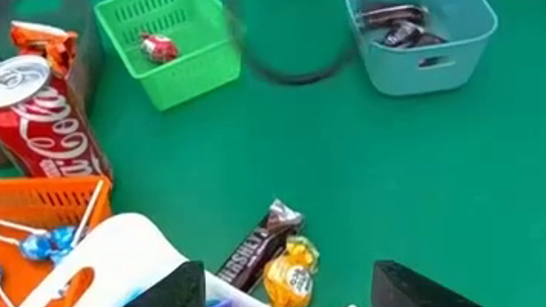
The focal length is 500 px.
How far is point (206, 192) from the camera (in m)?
0.412
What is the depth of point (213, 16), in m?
0.502
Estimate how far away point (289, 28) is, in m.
0.535
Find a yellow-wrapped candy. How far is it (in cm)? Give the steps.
Pixel: (289, 272)
Opposite edges: (264, 268), (312, 279)
Size in the image = √((312 − 264)² + (279 − 268)²) = 49 px
Physical size ≈ 3.1 cm
Depth = focal length × physical size / size in the image = 500 × 3.1 / 49 = 31.6 cm
